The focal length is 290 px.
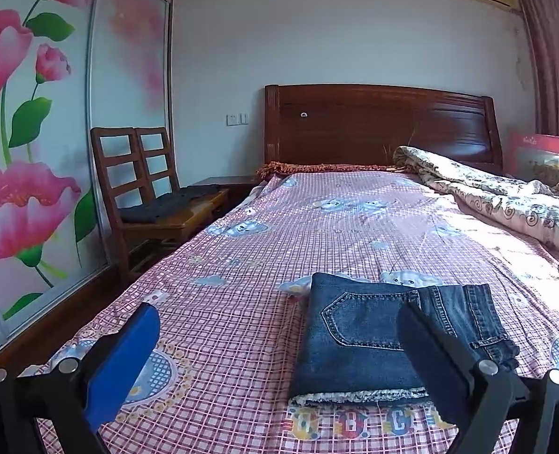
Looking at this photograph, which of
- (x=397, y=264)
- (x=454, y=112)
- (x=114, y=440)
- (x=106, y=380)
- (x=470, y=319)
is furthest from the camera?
(x=454, y=112)

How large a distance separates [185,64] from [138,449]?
7.828 ft

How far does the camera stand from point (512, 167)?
1.53m

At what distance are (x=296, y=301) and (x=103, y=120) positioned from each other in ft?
5.06

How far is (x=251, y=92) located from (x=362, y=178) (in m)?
1.12

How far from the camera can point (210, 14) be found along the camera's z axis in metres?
1.80

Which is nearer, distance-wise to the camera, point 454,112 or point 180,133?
point 454,112

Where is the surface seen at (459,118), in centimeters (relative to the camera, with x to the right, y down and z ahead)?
(131.5, -79.1, 171.3)

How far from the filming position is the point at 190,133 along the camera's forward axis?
2.10 metres

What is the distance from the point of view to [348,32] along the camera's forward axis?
1.73 meters

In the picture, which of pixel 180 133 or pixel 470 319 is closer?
pixel 470 319

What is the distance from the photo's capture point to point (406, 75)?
5.772 feet

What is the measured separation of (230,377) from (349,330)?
6.04 inches

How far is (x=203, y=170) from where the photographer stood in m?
2.17

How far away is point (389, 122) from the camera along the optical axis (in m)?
1.80

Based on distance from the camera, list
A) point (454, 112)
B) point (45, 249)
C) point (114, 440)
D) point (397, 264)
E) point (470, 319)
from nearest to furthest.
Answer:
point (114, 440)
point (470, 319)
point (397, 264)
point (45, 249)
point (454, 112)

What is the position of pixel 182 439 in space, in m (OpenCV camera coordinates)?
(-0.091, 0.201, 0.209)

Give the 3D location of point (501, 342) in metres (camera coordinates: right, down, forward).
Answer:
(0.273, 0.141, 0.256)

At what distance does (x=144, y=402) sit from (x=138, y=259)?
47.61 inches

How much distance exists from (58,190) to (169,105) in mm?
1243

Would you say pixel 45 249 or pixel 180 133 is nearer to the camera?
pixel 45 249

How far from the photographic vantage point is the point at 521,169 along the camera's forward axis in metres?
1.42

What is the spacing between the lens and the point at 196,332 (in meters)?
0.38
